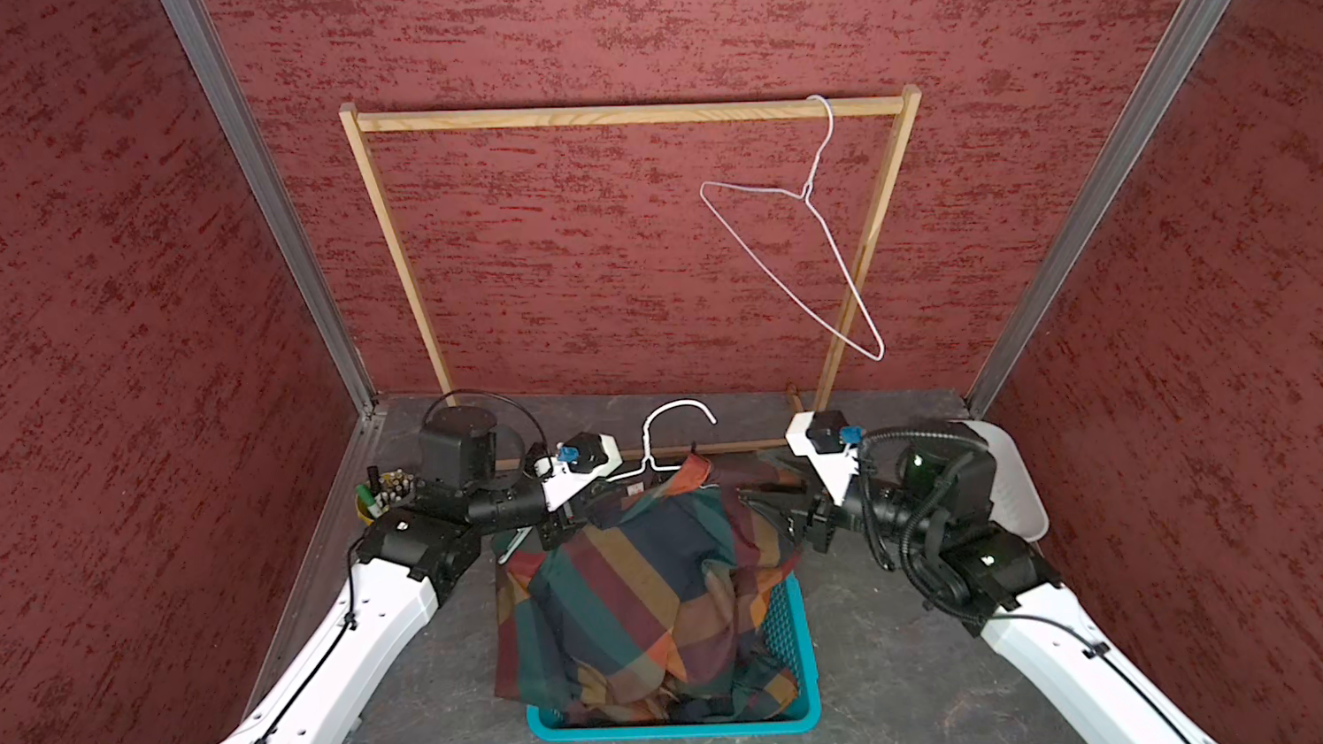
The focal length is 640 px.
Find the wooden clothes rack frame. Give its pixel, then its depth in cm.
(903, 100), 69.1 cm
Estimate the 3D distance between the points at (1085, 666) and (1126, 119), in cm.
78.5
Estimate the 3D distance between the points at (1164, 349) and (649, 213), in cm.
71.9
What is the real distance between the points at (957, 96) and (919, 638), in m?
0.74
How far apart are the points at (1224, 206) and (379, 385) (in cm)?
130.5
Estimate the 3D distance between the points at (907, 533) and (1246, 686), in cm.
50.4
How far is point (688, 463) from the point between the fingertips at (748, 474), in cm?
6.6
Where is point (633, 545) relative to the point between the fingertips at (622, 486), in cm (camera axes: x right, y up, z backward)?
1.1, -7.0, -2.5
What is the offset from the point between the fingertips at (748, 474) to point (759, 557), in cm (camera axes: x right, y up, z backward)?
1.8, -9.4, -3.2
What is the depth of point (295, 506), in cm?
103.5
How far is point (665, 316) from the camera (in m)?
1.11
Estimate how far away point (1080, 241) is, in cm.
98.0
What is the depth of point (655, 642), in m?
0.69
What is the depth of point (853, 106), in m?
0.68
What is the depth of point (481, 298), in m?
1.09
